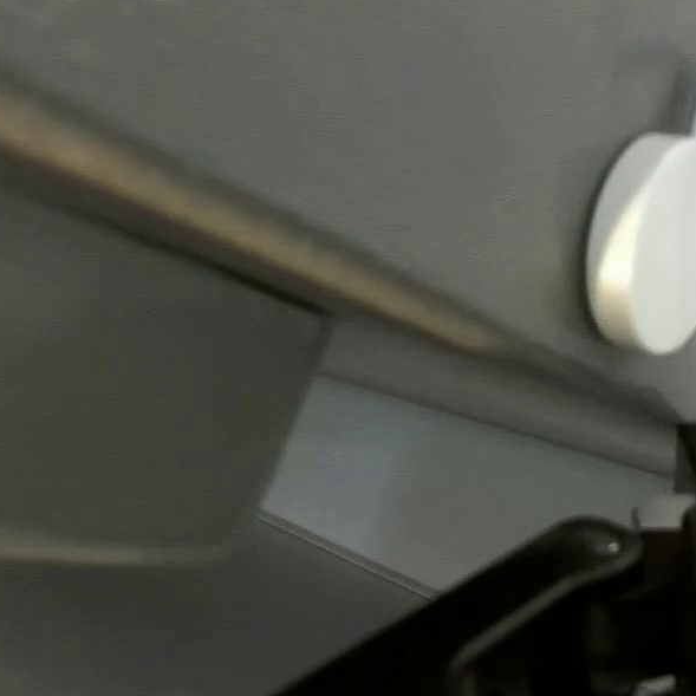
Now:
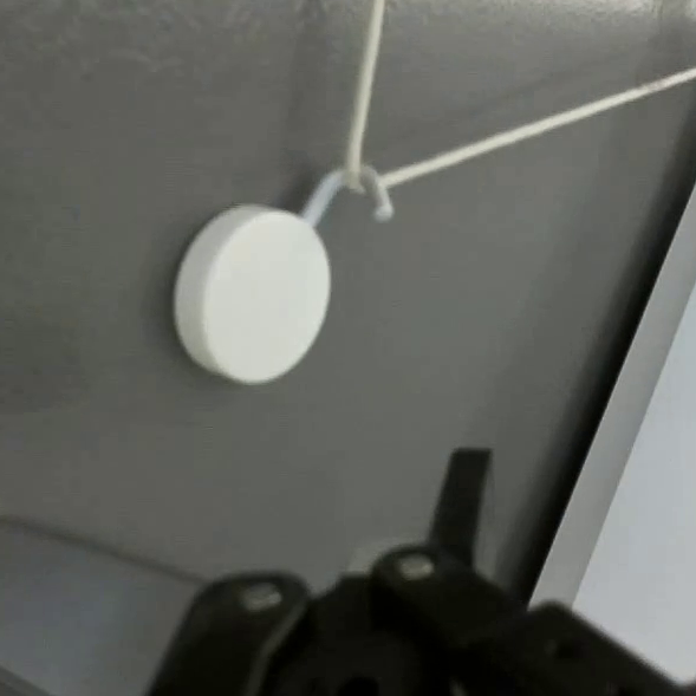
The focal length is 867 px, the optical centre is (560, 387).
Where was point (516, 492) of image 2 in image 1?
out of view
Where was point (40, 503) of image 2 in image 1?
[531, 334]
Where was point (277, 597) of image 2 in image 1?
on the gripper
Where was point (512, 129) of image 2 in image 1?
out of view
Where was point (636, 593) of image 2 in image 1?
out of view
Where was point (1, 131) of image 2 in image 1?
out of view
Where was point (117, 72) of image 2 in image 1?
out of view
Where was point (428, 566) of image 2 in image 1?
on the gripper
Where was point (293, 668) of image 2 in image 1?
on the gripper
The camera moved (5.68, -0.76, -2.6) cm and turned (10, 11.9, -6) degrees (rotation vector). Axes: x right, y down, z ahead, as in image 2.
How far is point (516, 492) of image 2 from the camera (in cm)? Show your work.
In image 1: out of view, so can't triangulate
Depth ~ 31.5 cm
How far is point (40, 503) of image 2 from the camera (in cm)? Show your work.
In image 1: (531, 334)
Lens distortion: small
Corrected for the turn = (531, 334) rotated by (-10, -11.9, 6) degrees = (344, 474)
Disparity in x = 344 - 40 = 304 px
Pixels from centre = 344 - 560 = -216 px
Depth = (focal length * move right - pixels from centre * move ahead) / disparity = (867 * 5.68 - (-216) * (-2.6)) / 304 = (4924.56 - 561.6) / 304 = 4362.96 / 304 = 14.4 cm
